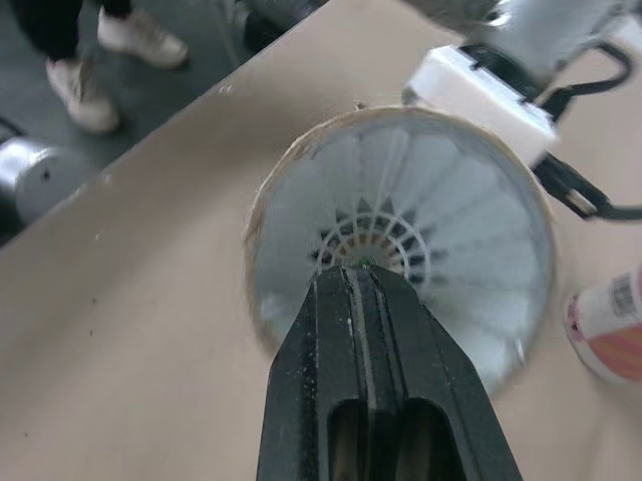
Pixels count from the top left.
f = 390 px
(1) Depth-wise, the spot at (235, 162) or the spot at (464, 78): which comes first?
Solution: the spot at (464, 78)
(2) Depth-wise, the spot at (118, 48) or the spot at (336, 197): which comes first?
Solution: the spot at (336, 197)
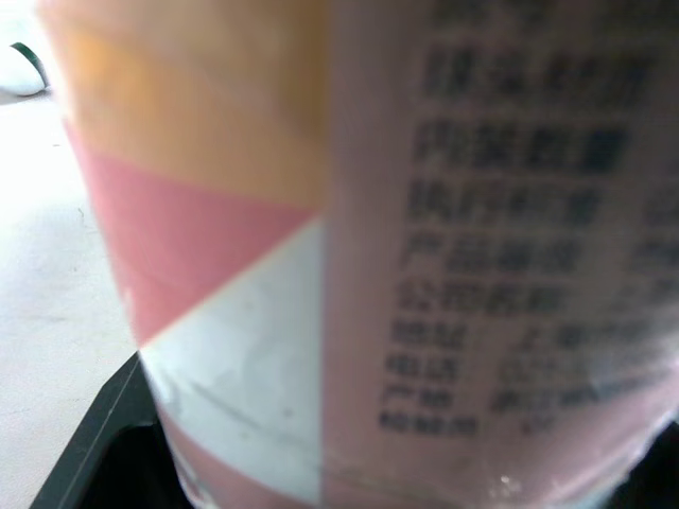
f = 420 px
(3) Depth-wise, the spot at (637, 24) or the spot at (62, 313): which comes first?
Solution: the spot at (637, 24)
